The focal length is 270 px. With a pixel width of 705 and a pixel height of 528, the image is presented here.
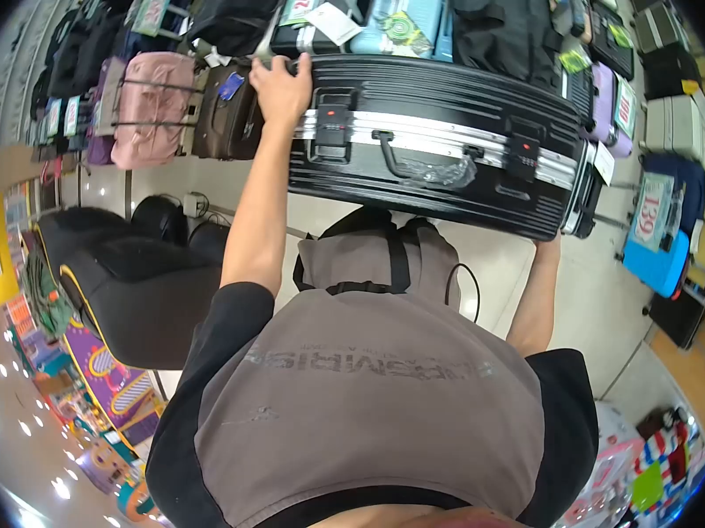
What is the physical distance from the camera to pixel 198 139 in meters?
0.909

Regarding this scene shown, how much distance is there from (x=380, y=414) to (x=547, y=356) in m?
0.275

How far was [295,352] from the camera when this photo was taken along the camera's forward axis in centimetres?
23.5

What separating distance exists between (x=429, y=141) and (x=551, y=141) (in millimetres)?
211

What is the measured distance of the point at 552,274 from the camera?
1.490 ft

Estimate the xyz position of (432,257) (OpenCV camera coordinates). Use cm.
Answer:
(15.4, -1.2, 50.7)

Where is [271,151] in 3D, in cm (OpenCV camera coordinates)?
(-11.4, -16.0, 35.0)

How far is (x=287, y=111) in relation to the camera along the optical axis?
358 mm

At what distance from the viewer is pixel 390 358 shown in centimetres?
24.5

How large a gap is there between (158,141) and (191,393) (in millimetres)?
1041

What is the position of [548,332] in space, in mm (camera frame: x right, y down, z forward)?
(368, 128, 399)

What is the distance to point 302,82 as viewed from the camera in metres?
0.353

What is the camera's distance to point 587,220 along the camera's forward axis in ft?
2.328

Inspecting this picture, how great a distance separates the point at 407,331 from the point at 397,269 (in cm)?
18.9

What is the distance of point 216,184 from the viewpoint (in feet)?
6.086

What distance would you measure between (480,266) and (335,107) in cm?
128.8

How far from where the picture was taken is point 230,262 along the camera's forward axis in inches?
12.13
